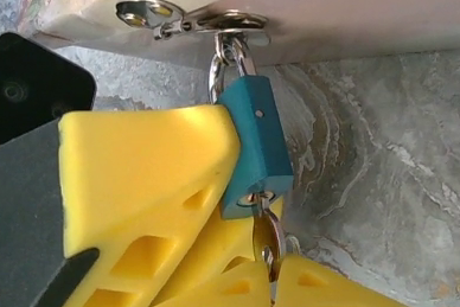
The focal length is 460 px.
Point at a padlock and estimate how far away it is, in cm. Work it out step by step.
Location: (262, 174)
Edges: (242, 40), (258, 205)
Size in pixels = sqrt((258 - 242)^2 + (205 - 40)^2) = 166 px
True size: about 3.8 cm
Distance = focal length * true size / size in pixels = 460 * 3.8 / 166 = 10.5 cm
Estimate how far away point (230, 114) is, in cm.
10.5
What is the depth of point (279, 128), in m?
0.104
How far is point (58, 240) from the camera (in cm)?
8.4
